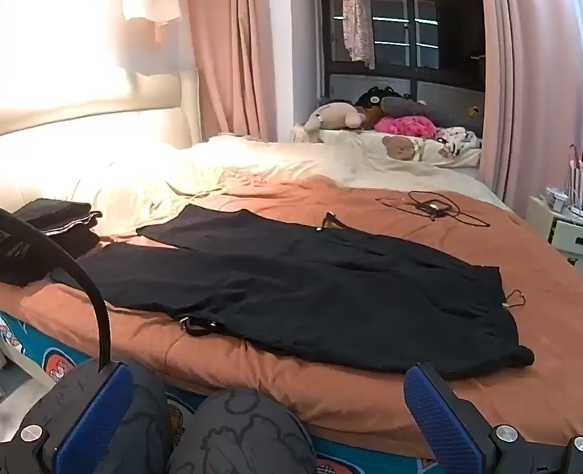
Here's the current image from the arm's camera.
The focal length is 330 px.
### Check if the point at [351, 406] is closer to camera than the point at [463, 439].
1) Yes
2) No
2)

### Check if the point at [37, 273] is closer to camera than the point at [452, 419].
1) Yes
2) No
2)

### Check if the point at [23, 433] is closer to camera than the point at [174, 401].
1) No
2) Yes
2)

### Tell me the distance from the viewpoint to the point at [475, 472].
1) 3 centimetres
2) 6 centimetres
2)

